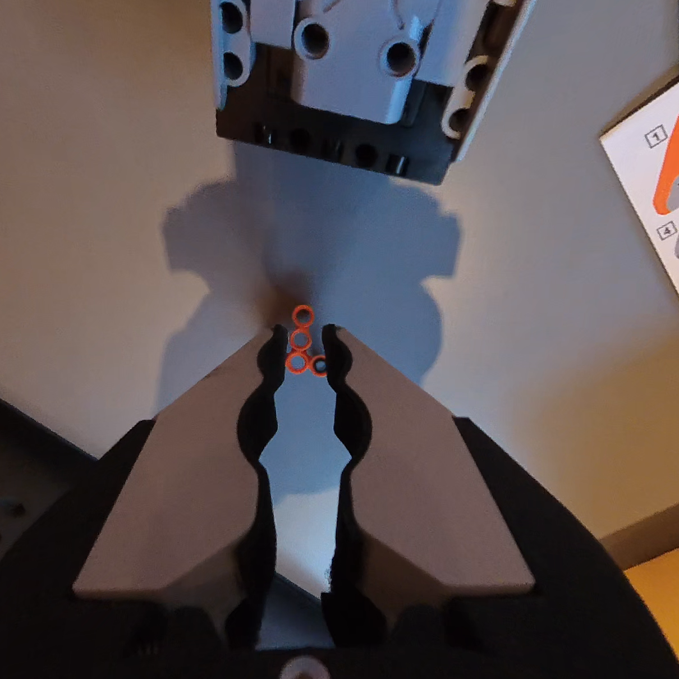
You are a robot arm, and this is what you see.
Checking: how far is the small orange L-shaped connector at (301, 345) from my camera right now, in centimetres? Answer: ~16.4 cm
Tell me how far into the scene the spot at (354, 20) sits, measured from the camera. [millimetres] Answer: ~81 mm
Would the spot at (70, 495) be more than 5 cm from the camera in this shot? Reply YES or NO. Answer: YES
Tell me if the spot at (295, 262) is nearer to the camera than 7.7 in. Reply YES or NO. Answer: YES
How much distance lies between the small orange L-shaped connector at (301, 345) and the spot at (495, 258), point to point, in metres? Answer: ~0.072 m
